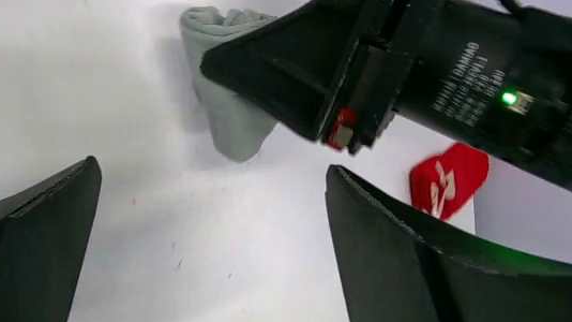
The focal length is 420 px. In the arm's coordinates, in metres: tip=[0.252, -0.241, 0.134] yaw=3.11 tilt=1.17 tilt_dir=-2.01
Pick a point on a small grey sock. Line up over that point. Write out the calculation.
Small grey sock: at (241, 127)
Going straight down, the gripper lands at: (75, 171)
Gap right in the image: about 0.065 m
Gap up in the image: about 0.025 m
Image right, in the arm's axes = (cos(yaw), sin(yaw)) = (cos(3.11), sin(3.11)) = (-1.000, 0.032)
Image up, in the arm's axes = (-sin(yaw), cos(yaw)) = (-0.032, -1.000)
Move = gap right * image right + gap up * image up = 0.065 * (-1.000, 0.032) + 0.025 * (-0.032, -1.000) = (-0.066, -0.023) m
Target = tip + move = (0.252, -0.241) + (-0.066, -0.023) = (0.186, -0.264) m
Length of the move = sqrt((-0.066)^2 + (-0.023)^2) = 0.070 m
Lined up before moving (within 0.02 m)? 0.070 >= 0.02, so no
